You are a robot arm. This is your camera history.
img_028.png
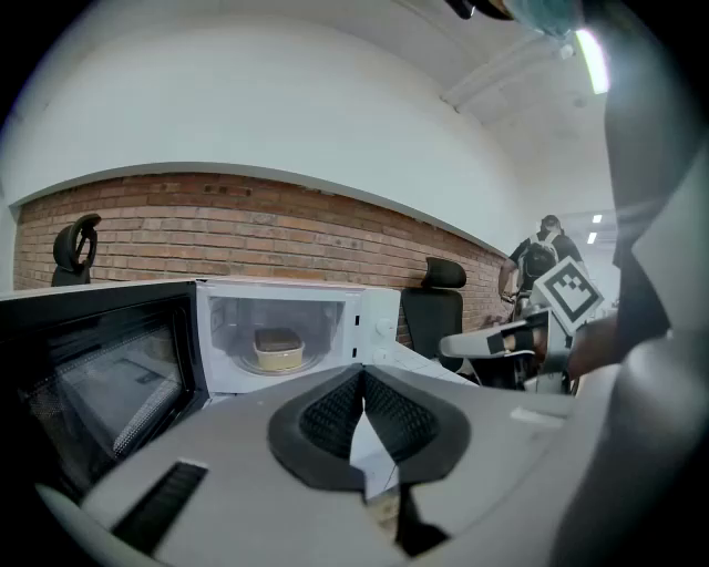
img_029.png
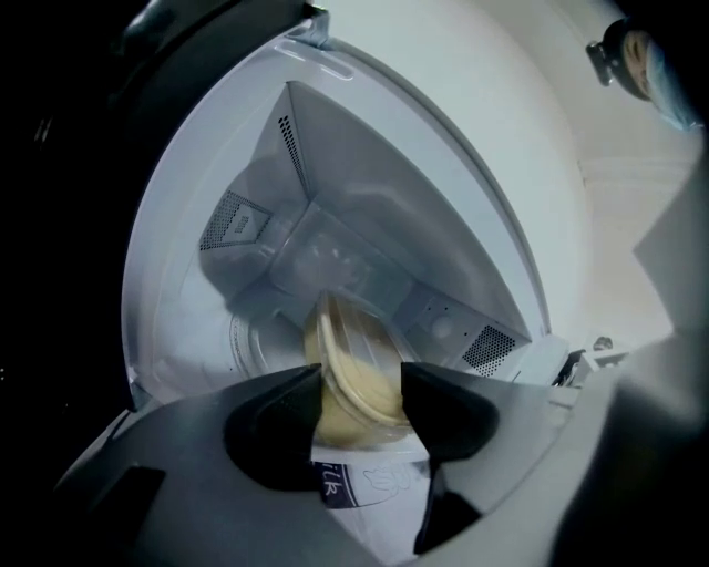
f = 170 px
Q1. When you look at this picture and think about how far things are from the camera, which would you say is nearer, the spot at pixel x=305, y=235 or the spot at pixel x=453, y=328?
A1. Pretty sure it's the spot at pixel x=453, y=328.

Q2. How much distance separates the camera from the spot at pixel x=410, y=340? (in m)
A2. Around 0.289 meters.

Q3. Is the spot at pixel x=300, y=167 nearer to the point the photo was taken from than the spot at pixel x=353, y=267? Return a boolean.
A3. True

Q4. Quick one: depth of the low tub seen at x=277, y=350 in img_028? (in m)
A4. 0.337 meters, roughly.

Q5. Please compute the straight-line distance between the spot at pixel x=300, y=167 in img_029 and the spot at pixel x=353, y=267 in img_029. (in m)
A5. Roughly 0.234 meters.

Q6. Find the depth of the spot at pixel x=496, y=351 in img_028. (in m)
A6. It's about 0.135 meters away.

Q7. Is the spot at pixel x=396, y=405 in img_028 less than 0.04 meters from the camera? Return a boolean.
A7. False

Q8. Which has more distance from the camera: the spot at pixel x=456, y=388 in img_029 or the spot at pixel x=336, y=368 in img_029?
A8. The spot at pixel x=336, y=368 in img_029 is the more distant one.

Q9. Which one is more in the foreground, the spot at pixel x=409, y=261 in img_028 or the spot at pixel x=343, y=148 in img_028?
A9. The spot at pixel x=343, y=148 in img_028, by the look of it.

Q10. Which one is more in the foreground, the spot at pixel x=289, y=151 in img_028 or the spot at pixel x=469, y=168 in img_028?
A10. The spot at pixel x=289, y=151 in img_028 is closer to the camera.

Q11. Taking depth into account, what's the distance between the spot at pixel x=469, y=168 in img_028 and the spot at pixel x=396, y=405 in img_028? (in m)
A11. Just about 1.660 meters.

